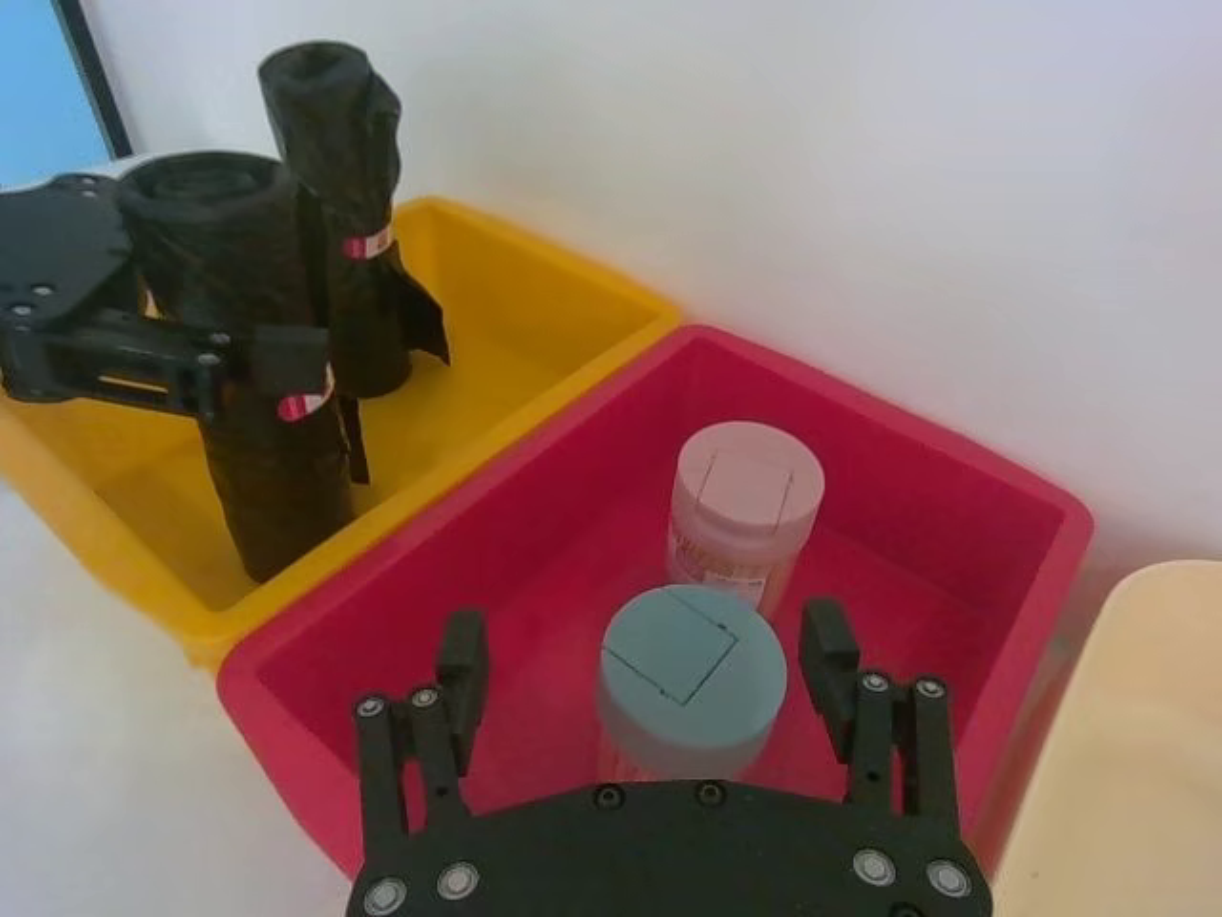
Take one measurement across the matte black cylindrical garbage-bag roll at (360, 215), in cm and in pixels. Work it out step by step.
Physical span: about 15.8 cm
Edge pixels: (317, 42), (403, 381)
Span in the image = sqrt((403 - 317)^2 + (381 - 42)^2) = 350 px
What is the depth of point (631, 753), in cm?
19.3
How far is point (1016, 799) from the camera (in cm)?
18.5
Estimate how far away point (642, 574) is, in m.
0.318
